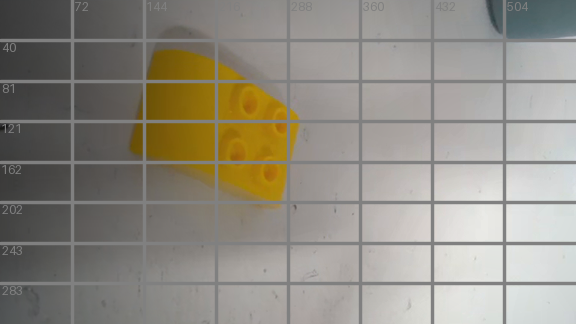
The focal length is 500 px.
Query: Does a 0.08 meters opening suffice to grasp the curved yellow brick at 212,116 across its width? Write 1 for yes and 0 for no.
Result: 1
